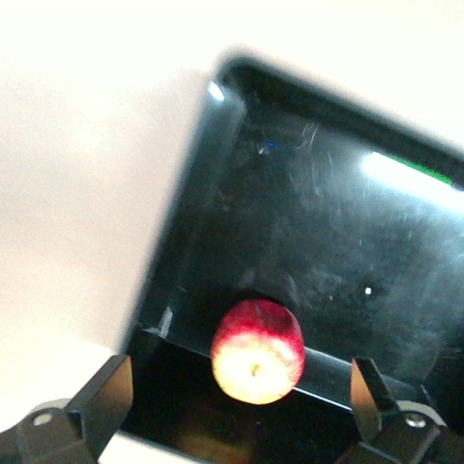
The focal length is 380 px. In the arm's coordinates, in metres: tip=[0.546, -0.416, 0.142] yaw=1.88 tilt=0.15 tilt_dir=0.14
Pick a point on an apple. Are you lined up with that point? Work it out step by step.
Apple: at (256, 349)
Going straight down, the gripper lands at: (256, 271)
Error right in the picture ~ 0.001 m
Error up in the picture ~ -0.032 m
Picture right, in the arm's axes = (cos(yaw), sin(yaw)) = (cos(1.88), sin(1.88)) = (-0.304, 0.953)
Picture up, in the arm's axes = (-sin(yaw), cos(yaw)) = (-0.953, -0.304)
Move = error right * picture right + error up * picture up = 0.001 * (-0.304, 0.953) + (-0.032) * (-0.953, -0.304) = (0.030, 0.011) m
Goal = tip + move = (0.546, -0.416) + (0.030, 0.011) = (0.576, -0.405) m
Length of the move = sqrt(0.030**2 + 0.011**2) = 0.032 m
Lined up (within 0.02 m)? 0.032 >= 0.02, so no
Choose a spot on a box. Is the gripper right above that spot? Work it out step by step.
Box: at (273, 221)
Going straight down, the gripper lands at: (256, 271)
Error right in the picture ~ 0.013 m
Error up in the picture ~ 0.041 m
Picture right, in the arm's axes = (cos(yaw), sin(yaw)) = (cos(1.88), sin(1.88)) = (-0.304, 0.953)
Picture up, in the arm's axes = (-sin(yaw), cos(yaw)) = (-0.953, -0.304)
Move = error right * picture right + error up * picture up = 0.013 * (-0.304, 0.953) + 0.041 * (-0.953, -0.304) = (-0.043, 0.000) m
Goal = tip + move = (0.546, -0.416) + (-0.043, 0.000) = (0.503, -0.416) m
Length of the move = sqrt((-0.043)**2 + 0.000**2) = 0.043 m
Lined up (within 0.02 m)? 0.043 >= 0.02, so no
